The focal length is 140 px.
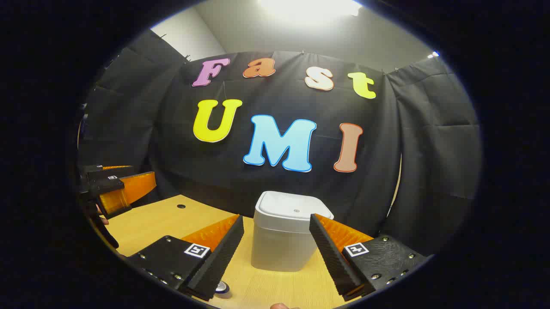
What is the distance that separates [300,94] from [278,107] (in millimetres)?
160

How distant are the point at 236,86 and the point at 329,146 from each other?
672 mm

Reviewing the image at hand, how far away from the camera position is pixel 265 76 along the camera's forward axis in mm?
689

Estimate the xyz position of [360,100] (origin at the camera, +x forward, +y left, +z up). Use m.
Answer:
(0.635, -0.512, 0.402)

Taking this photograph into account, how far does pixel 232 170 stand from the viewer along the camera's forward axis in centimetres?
70.2

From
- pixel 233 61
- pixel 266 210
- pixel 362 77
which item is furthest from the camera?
pixel 233 61

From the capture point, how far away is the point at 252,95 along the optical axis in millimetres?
691

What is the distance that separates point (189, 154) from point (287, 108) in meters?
0.648

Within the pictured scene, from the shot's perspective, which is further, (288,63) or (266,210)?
(288,63)

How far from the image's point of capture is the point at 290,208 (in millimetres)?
322

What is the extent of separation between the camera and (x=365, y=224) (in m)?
0.627

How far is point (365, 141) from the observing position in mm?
652

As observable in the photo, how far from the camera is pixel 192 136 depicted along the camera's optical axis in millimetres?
701

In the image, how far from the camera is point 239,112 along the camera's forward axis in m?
0.692

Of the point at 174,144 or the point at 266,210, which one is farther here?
the point at 174,144

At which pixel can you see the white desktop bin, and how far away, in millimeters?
[281,244], 278 millimeters

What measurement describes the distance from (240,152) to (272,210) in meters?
0.475

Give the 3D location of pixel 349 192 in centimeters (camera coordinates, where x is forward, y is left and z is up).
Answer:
(68.3, -42.1, -22.1)

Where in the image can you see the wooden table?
(154, 223)
